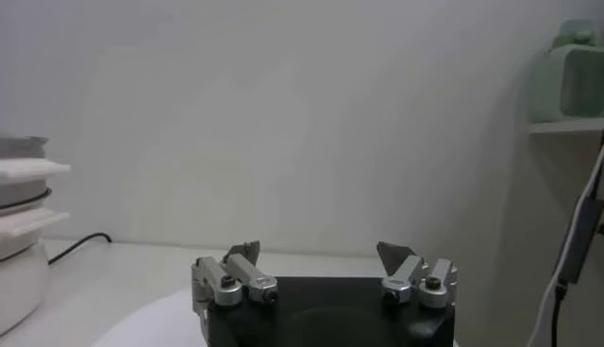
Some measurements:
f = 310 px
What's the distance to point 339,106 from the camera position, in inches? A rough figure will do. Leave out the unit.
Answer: 23
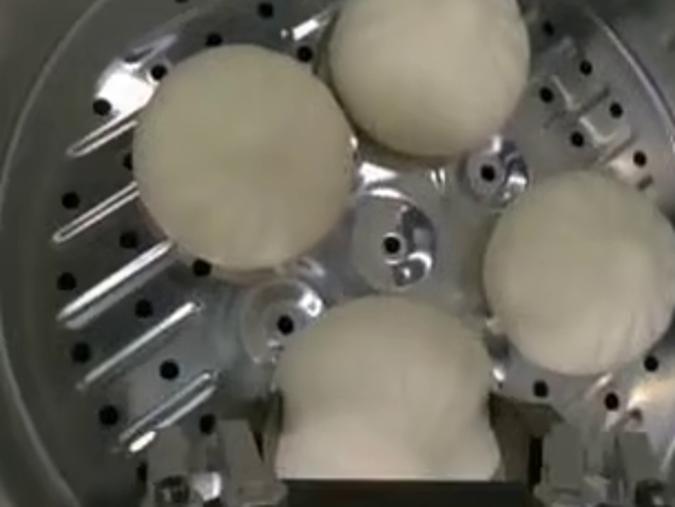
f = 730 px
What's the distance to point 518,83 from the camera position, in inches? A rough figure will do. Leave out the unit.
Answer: 10
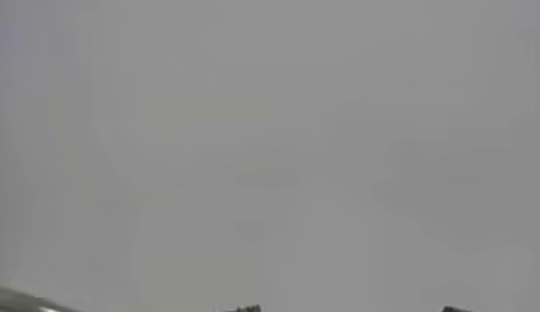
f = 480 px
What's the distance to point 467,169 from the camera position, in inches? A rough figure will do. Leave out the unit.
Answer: 17
